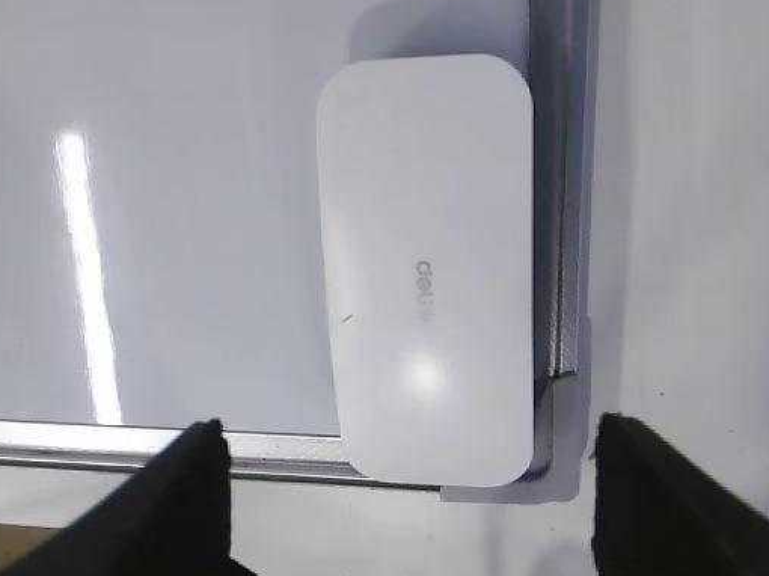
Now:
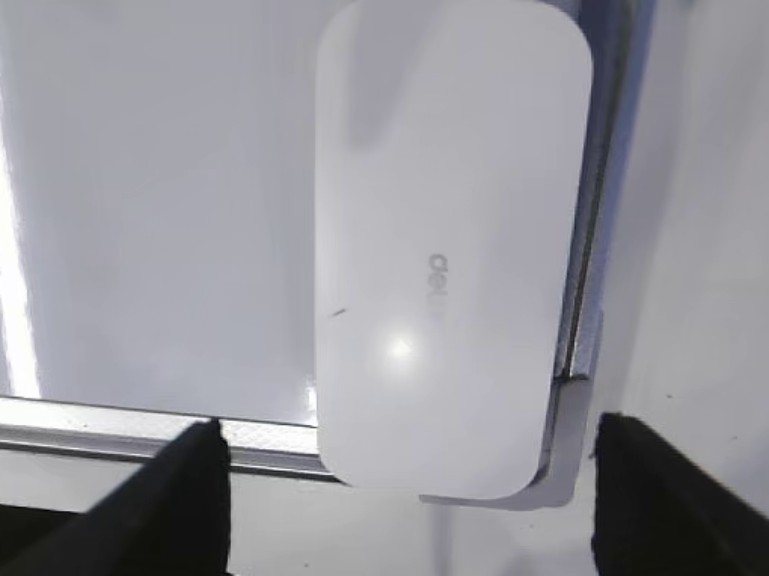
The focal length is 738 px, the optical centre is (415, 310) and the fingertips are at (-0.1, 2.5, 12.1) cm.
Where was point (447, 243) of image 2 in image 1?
[429, 252]
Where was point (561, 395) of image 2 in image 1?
[554, 391]
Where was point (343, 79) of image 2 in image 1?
[335, 128]
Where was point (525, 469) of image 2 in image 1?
[520, 453]
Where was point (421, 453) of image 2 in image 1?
[427, 441]
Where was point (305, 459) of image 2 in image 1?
[338, 466]
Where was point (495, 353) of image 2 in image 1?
[480, 344]
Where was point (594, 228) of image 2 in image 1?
[563, 240]
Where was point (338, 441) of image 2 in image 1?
[359, 441]
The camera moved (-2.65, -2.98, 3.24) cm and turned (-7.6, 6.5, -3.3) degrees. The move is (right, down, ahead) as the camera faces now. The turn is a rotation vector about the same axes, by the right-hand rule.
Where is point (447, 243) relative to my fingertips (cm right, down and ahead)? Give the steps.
In image 1: (429, 252)
Lens distortion: small
With the camera's turn undone = (429, 252) rotated by (7.6, -6.5, 3.3) degrees = (351, 150)
Shift in x = 351 - 447 = -96 px
Pixels from centre = 351 - 415 = -64 px
Depth = (focal length × move right - pixels from centre × move ahead) / shift = (738 × (-2.65) - (-64) × 3.24) / (-96) = (-1955.7 - (-207.36)) / (-96) = -1748.34 / (-96) = 18.2 cm
Right of the camera = (x - centre x) × depth / focal length = (447 - 415) × 18.2 / 738 = 0.8 cm
Down from the camera = (y - centre y) × depth / focal length = (243 - 310) × 18.2 / 738 = -1.7 cm
From the fingertips = (right, down, depth) - fingertips = (0.8, -1.7, 18.2) - (-0.1, 2.5, 12.1) = (0.9, -4.2, 6.1) cm
Between the fingers? no
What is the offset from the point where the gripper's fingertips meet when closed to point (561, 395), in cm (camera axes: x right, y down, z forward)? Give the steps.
In image 1: (554, 391)
Lens distortion: small
With the camera's turn undone = (554, 391) rotated by (7.6, -6.5, 3.3) degrees = (466, 298)
Shift in y = 298 - 395 = -97 px
Pixels from centre = 298 - 310 = -12 px
Depth = (focal length × move down - pixels from centre × move ahead) / shift = (738 × (-2.98) - (-12) × 3.24) / (-97) = (-2199.24 - (-38.88)) / (-97) = -2160.36 / (-97) = 22.3 cm
Right of the camera = (x - centre x) × depth / focal length = (561 - 415) × 22.3 / 738 = 4.4 cm
Down from the camera = (y - centre y) × depth / focal length = (395 - 310) × 22.3 / 738 = 2.6 cm
From the fingertips = (right, down, depth) - fingertips = (4.4, 2.6, 22.3) - (-0.1, 2.5, 12.1) = (4.5, 0.1, 10.2) cm
Between the fingers? no
